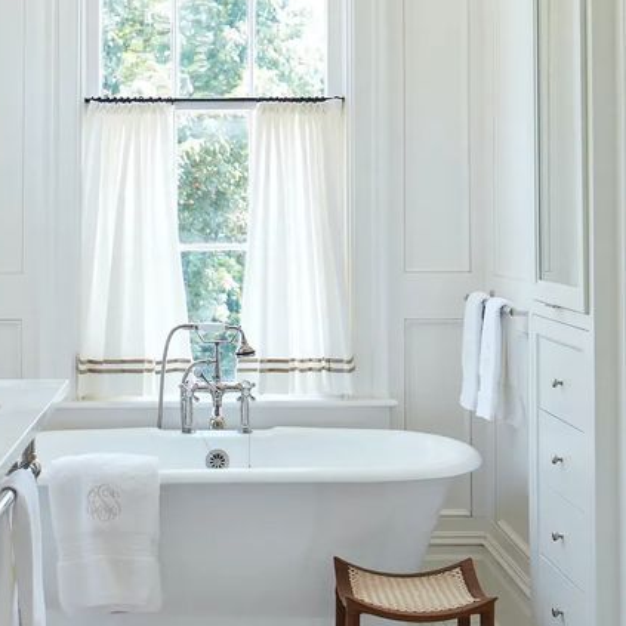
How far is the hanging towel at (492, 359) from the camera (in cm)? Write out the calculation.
Edges: (496, 297), (488, 421)
Actual size ≈ 37.6 cm
Size in the image = sqrt((496 - 488)^2 + (421 - 297)^2) = 124 px
Focal length ≈ 1150 px
Depth = focal length * actual size / size in the image = 1150 * 37.6 / 124 = 348.7 cm
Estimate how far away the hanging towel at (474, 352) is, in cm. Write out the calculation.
Edges: (478, 291), (464, 410)
Actual size ≈ 38.0 cm
Size in the image = sqrt((478 - 464)^2 + (410 - 291)^2) = 120 px
Depth = focal length * actual size / size in the image = 1150 * 38.0 / 120 = 364.2 cm
